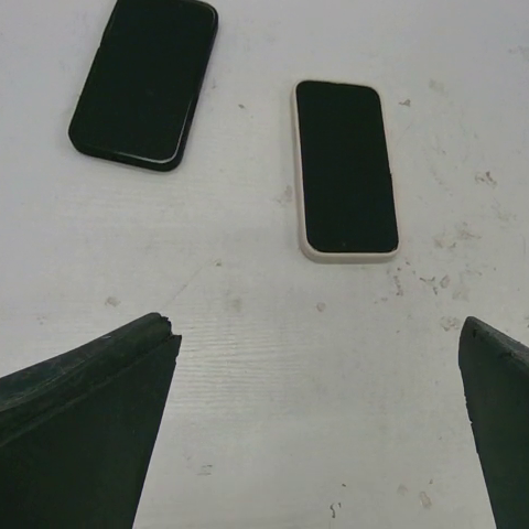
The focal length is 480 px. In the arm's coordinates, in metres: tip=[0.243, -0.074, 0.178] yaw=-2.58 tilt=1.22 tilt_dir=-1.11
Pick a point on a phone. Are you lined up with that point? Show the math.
Phone: pixel (135, 109)
Going straight down, the gripper lands at: (255, 379)
Offset right in the picture ≈ -0.096 m
Offset up in the picture ≈ 0.182 m
Picture right, in the arm's axes = (cos(yaw), sin(yaw)) = (cos(-2.58), sin(-2.58)) = (-0.846, -0.533)
Picture up, in the arm's axes = (-sin(yaw), cos(yaw)) = (0.533, -0.846)
Move = offset right × picture right + offset up × picture up = -0.096 × (-0.846, -0.533) + 0.182 × (0.533, -0.846) = (0.178, -0.103) m
Target = tip + move = (0.243, -0.074) + (0.178, -0.103) = (0.421, -0.177) m
Distance to move = √(0.178² + (-0.103)²) = 0.206 m
Lined up (within 0.02 m)? 0.206 ≥ 0.02, so no
